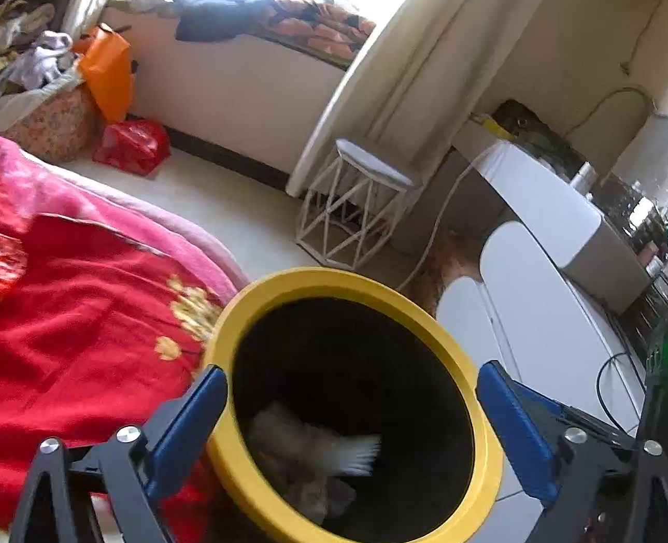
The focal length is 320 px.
Prompt: what is distance of the spot at pixel (117, 105) to the camera
(Unit: meters)
Response: It's about 1.039 meters away.

Prompt: camera to the spot at pixel (357, 415) distance pls
(Unit: meters)
Response: Its depth is about 0.382 meters.

Prompt: Judging from the image, how far is the spot at pixel (412, 209) from the spot at pixel (488, 498) (meters)?
Response: It comes to 1.346 meters.

